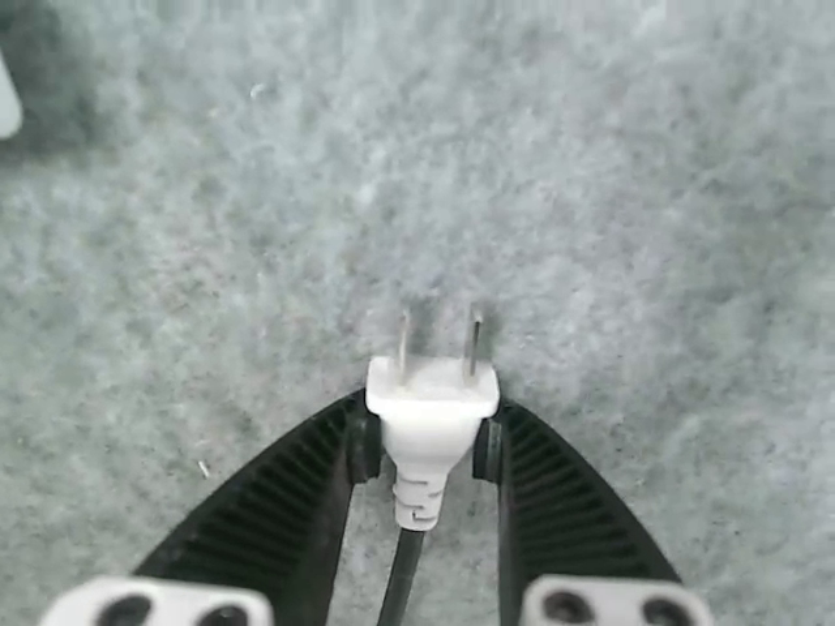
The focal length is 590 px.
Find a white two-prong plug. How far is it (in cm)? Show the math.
Position in the image: (431, 401)
Endpoints: (383, 430), (498, 401)
Apparent span = √((498 − 383)² + (430 − 401)²) = 119 px
Real span ≈ 2.2 cm
Distance from the camera = focal length × real span / apparent span = 590 × 2.2 / 119 = 10.9 cm
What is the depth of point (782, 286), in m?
0.114
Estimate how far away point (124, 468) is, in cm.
12.7
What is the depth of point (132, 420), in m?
0.122
